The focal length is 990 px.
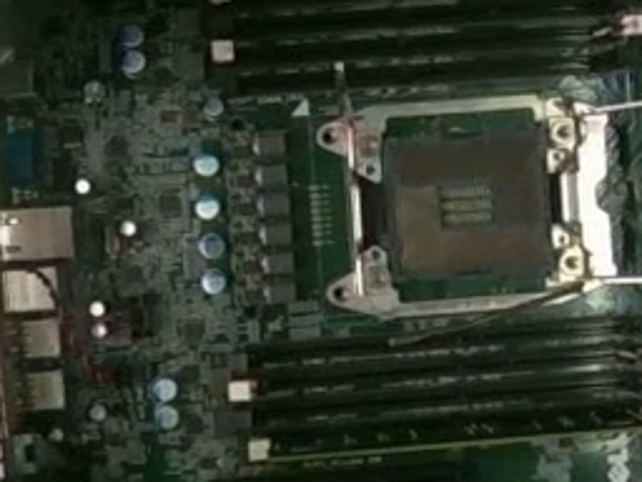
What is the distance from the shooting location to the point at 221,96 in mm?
348

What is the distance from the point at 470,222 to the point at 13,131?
16.3 cm

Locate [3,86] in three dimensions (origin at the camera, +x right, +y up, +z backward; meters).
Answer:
(-0.103, 0.050, -0.313)

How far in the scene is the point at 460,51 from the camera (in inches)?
14.09

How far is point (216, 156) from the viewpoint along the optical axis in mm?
348

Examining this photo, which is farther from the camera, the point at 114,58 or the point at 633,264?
the point at 633,264

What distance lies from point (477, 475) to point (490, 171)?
0.109 meters

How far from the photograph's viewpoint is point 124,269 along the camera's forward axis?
34.6 cm

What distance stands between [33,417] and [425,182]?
16.0cm

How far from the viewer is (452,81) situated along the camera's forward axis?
359 mm

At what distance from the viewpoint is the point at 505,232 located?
36.1 centimetres

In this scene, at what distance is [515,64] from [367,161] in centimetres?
6.4

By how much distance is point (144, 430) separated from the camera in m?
0.348

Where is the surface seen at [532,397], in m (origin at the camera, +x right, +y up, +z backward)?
(0.075, -0.056, -0.363)

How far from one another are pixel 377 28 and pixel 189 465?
0.169 metres

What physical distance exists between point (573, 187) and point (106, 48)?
17.2 centimetres

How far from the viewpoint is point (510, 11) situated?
35.9 centimetres

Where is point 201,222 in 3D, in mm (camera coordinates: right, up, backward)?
(-43, 7, -349)

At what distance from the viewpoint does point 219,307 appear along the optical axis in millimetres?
351
